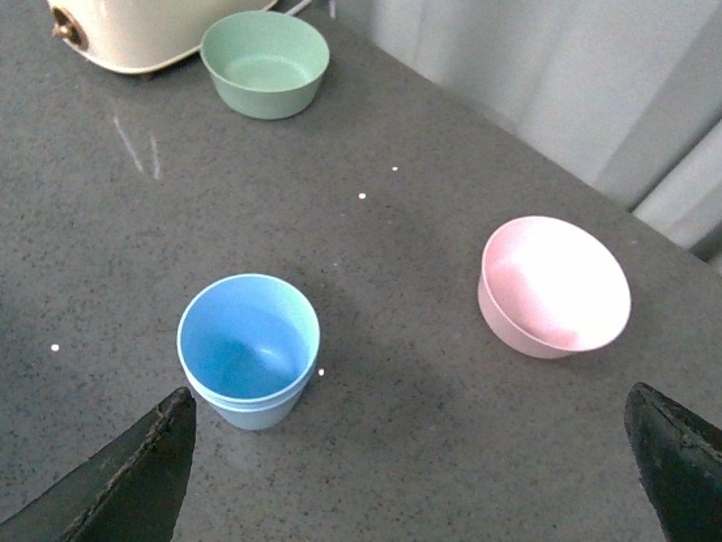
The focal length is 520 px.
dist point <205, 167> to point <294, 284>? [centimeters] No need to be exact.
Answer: Straight line: 14 centimeters.
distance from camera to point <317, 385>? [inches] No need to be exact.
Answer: It's about 15 inches away.
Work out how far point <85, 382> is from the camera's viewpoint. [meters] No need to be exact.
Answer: The camera is 0.35 meters from point <85, 382>.
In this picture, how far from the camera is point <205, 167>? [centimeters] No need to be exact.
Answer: It's 47 centimeters away.
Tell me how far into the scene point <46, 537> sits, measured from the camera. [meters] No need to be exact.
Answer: Estimated at 0.06 meters.
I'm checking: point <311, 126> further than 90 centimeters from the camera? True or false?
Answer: false
